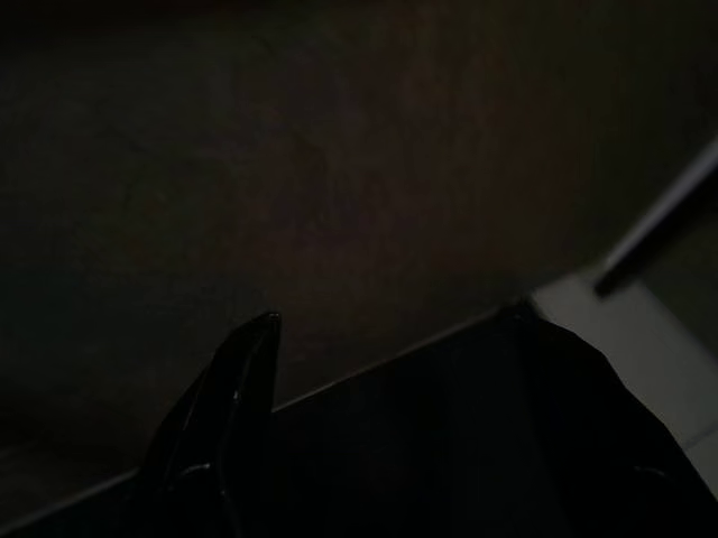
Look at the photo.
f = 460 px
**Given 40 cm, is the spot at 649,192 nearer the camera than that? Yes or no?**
no

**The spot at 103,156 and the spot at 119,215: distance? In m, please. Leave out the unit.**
0.051

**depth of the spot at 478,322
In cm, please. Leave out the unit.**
91.4

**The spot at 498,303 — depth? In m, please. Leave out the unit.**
0.886

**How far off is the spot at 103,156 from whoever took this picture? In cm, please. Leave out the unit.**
27.2

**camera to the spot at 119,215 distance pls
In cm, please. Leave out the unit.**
31.0

